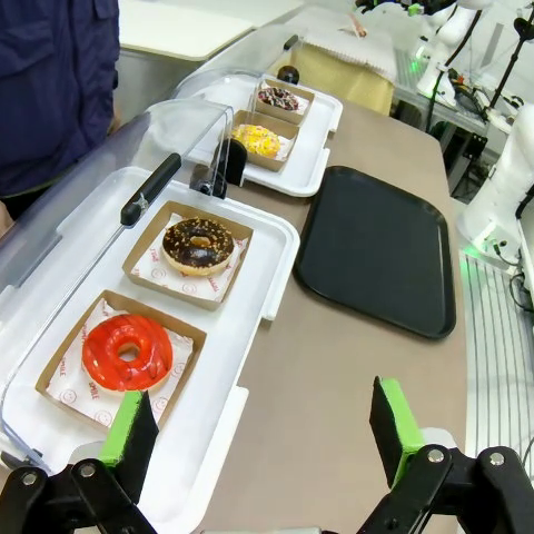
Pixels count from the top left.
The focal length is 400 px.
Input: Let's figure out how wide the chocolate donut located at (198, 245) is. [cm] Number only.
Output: 8.7
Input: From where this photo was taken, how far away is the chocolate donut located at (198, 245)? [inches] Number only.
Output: 20.5
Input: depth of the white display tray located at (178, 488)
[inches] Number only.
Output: 13.5
